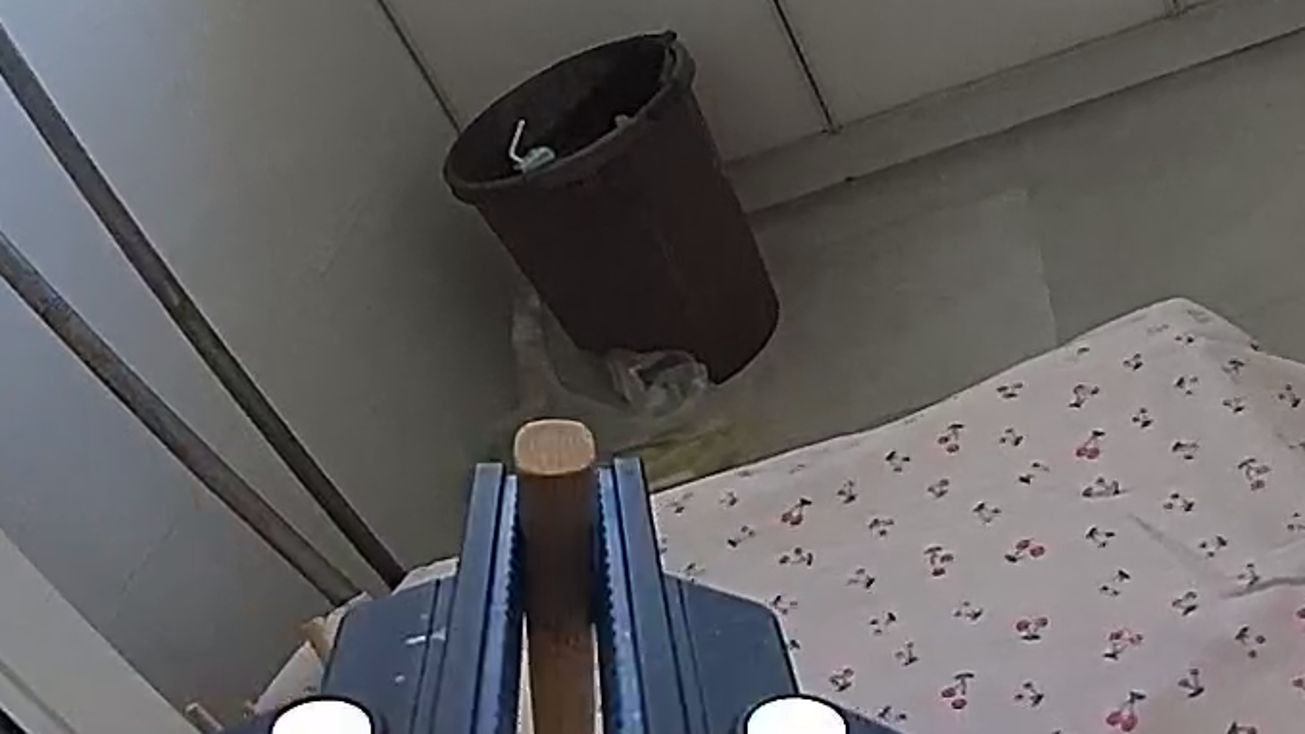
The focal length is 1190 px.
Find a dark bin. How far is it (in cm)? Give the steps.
Location: (631, 229)
Edge pixels: (518, 263), (730, 187)
Apparent size = sqrt((730 - 518)^2 + (263 - 187)^2) = 225 px
Actual size ≈ 21.1 cm
Distance from the camera = focal length * actual size / apparent size = 1190 * 21.1 / 225 = 111.6 cm
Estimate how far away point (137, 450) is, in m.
0.79
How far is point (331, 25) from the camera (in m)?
1.20
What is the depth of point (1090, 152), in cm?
115.1
